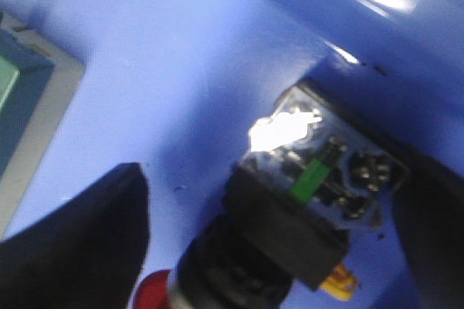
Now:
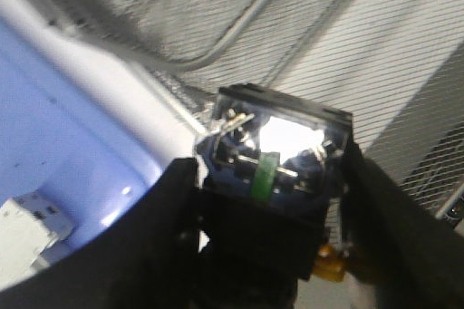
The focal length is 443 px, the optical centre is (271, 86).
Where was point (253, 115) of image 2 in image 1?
moved
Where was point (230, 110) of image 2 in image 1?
moved
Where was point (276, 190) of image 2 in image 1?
moved
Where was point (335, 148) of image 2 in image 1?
on the gripper
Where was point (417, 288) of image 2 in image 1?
on the gripper
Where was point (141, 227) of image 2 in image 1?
on the gripper
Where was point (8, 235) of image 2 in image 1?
out of view
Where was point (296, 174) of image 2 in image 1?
moved
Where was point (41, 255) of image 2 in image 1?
out of view
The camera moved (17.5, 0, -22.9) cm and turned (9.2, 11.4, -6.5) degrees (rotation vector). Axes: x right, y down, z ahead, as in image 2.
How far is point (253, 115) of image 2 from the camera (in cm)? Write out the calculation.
In image 1: it moved, so can't triangulate
Depth by eye ≈ 11.4 cm
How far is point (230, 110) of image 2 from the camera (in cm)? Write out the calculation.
In image 1: it moved, so can't triangulate
Depth by eye ≈ 11.5 cm
